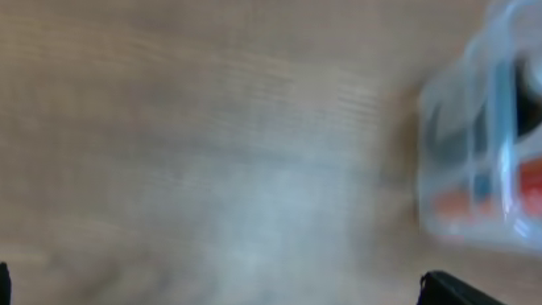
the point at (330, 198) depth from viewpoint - 0.291 meters
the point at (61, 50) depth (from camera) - 0.283 meters
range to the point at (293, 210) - 0.285 meters
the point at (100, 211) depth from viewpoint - 0.262 meters
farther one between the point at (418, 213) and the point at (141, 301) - the point at (418, 213)
